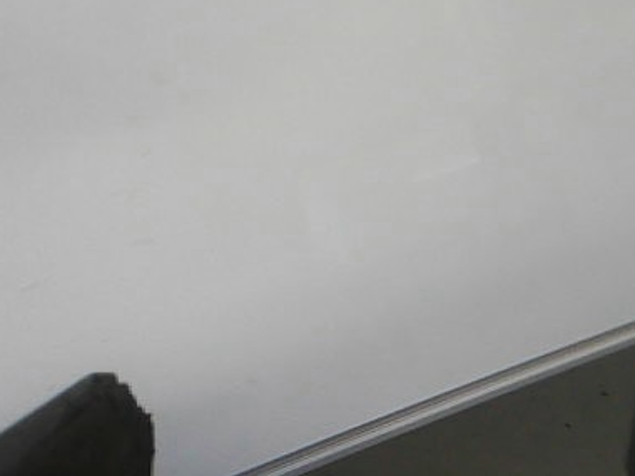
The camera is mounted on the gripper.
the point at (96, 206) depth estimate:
13.4 inches.
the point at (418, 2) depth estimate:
12.6 inches.
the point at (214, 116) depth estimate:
13.0 inches.
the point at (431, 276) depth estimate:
15.7 inches.
